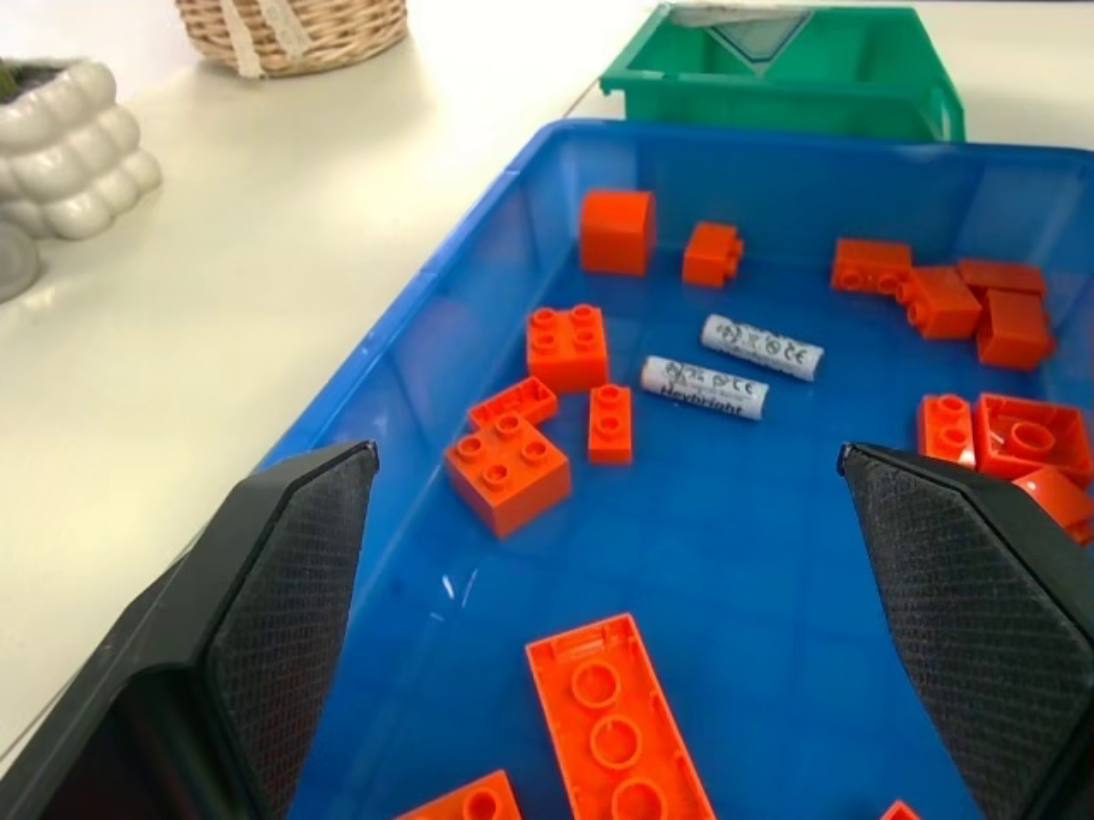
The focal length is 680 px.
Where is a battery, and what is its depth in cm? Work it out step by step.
Location: (674, 380)
Edge pixels: (641, 372), (763, 402)
Size in the image = √((763 − 641)² + (402 − 372)²) = 126 px
Real size ≈ 4.6 cm
Depth = focal length × real size ÷ size in the image = 680 × 4.6 ÷ 126 = 24.8 cm
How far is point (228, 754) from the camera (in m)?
0.060
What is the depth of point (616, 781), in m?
0.157
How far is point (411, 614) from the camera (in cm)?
20.5
